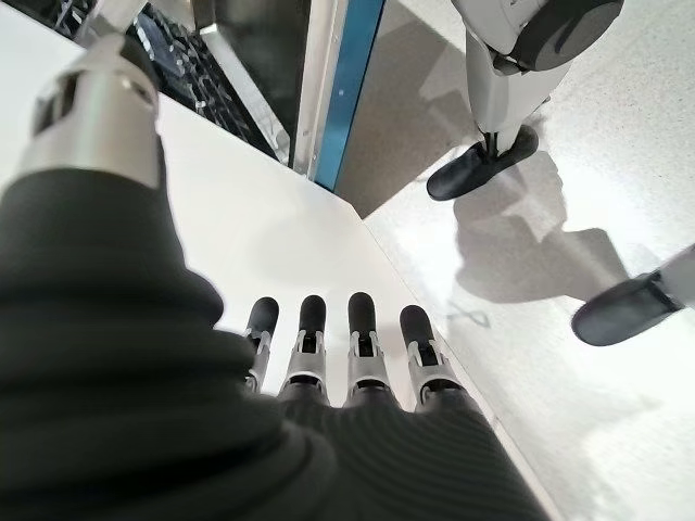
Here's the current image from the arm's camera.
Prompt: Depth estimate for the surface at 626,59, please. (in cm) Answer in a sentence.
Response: I'd estimate 53.0 centimeters.

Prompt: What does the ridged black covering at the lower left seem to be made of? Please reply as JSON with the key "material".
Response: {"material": "rubber"}

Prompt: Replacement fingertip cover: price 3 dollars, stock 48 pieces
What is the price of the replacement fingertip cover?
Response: The replacement fingertip cover costs 3 dollars.

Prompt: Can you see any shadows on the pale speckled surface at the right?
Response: Yes, dark shadows fall across that speckled surface.

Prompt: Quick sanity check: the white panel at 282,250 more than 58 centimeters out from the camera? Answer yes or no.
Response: no

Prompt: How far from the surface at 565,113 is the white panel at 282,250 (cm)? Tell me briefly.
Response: About 53.8 centimeters apart.

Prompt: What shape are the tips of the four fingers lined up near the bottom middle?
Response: They are elongated with rounded ends.

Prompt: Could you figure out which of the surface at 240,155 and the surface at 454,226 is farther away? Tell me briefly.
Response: The surface at 454,226, by depth.

